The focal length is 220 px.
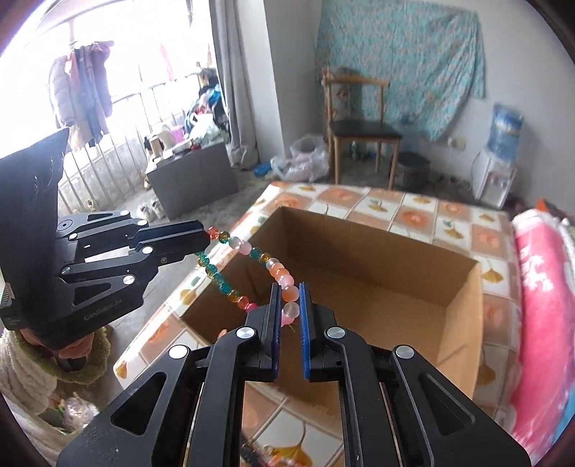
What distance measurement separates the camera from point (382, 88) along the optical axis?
3.597 feet

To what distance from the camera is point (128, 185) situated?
1.797 metres

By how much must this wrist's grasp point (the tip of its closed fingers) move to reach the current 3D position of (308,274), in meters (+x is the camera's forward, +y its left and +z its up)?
(0.210, -0.021, -0.024)

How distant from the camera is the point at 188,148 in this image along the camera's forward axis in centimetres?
120.9

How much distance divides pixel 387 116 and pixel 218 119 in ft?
4.453

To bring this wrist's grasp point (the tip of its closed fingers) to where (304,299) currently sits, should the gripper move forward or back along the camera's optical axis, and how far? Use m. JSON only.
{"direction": "back", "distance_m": 0.028}

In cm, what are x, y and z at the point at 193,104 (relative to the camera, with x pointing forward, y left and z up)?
(159.5, 91.1, 118.9)

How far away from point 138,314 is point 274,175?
126.0 centimetres

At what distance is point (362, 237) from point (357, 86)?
1676mm

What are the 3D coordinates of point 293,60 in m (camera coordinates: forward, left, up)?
(1.246, 0.003, 1.282)

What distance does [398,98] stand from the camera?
1.302 m

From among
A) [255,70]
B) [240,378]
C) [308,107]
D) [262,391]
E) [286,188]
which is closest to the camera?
[240,378]

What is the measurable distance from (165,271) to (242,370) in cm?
116.9

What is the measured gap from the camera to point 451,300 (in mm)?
252

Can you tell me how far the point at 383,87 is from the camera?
1.079 metres

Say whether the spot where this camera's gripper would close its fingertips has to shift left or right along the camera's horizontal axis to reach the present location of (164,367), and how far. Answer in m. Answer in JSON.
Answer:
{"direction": "left", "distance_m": 0.042}

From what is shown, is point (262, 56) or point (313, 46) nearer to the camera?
point (262, 56)

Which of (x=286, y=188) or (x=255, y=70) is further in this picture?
(x=255, y=70)

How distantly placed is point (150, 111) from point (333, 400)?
260.0 cm

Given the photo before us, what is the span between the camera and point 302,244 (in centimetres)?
36.0

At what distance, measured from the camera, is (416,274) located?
27.1 cm

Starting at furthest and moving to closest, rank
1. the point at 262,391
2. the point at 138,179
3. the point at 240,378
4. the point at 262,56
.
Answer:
the point at 138,179 > the point at 262,56 > the point at 262,391 > the point at 240,378

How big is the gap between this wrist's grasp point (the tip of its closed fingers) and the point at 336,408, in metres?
0.174

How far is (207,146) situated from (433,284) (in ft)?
4.444

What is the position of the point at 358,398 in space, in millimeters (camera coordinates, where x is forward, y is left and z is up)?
(45, -17, -43)

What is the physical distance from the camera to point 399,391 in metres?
0.050

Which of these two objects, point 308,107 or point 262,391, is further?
point 308,107
